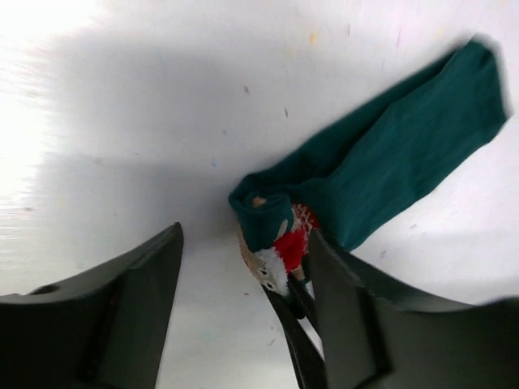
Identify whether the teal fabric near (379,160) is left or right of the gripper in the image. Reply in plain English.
Relative to the end effector, the teal fabric near (379,160) falls on the right.
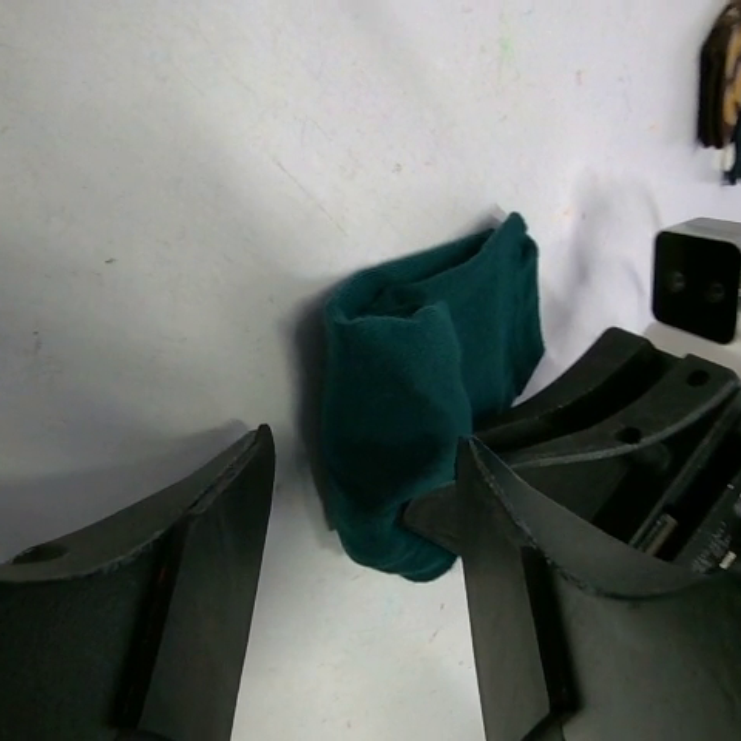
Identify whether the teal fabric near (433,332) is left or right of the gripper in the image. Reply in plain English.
Relative to the end effector, the teal fabric near (433,332) falls on the right.
